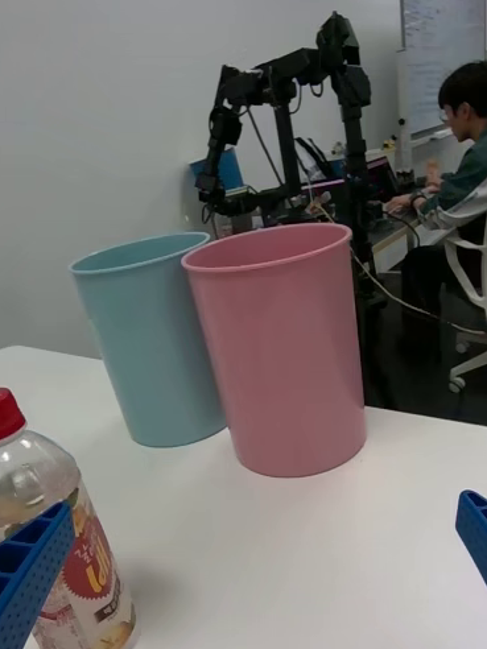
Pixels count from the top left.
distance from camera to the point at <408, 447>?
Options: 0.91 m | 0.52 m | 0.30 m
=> 0.52 m
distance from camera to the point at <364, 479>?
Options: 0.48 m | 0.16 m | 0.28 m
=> 0.48 m
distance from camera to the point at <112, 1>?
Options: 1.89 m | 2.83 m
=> 1.89 m
